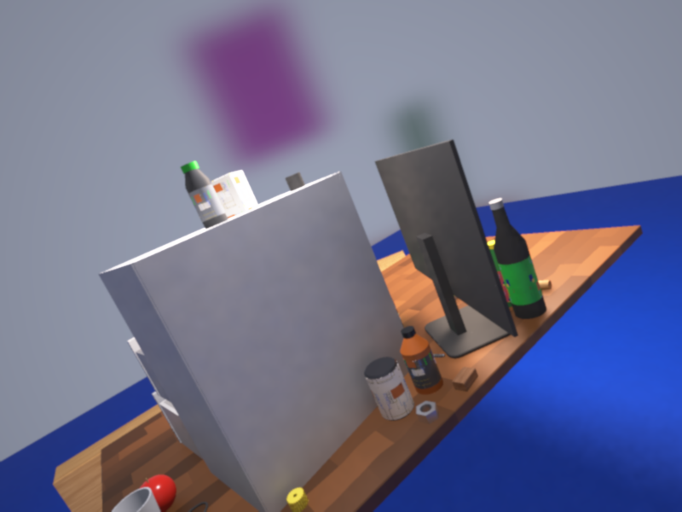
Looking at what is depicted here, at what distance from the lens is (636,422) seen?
159.6cm

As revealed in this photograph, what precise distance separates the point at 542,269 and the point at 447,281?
41.0 cm

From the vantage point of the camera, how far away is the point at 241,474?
0.695 m

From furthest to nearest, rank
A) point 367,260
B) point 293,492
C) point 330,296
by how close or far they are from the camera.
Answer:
point 367,260 → point 330,296 → point 293,492

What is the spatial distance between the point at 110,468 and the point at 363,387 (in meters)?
0.791

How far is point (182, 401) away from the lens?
2.524 ft

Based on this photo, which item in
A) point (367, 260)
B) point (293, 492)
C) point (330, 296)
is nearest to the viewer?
point (293, 492)

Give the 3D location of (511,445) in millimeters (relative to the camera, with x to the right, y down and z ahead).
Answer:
(744, 829, 1730)

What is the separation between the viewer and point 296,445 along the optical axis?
0.743m

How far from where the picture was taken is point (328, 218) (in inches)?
33.34

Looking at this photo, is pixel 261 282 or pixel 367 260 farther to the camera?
pixel 367 260

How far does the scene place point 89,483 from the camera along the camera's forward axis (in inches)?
70.22

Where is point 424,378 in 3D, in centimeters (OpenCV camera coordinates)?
(17.7, 26.1, 84.4)

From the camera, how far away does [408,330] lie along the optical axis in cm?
84.5

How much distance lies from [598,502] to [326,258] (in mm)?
1361

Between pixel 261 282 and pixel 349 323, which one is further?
pixel 349 323

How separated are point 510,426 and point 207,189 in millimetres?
1764

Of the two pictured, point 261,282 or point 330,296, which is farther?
point 330,296

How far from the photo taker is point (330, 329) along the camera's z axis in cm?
82.1

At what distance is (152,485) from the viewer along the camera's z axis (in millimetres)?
817

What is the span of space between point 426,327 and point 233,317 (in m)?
0.620

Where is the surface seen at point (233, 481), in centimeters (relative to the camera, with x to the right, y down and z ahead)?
(-21.1, 44.1, 77.4)

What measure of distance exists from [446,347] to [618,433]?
1145 mm
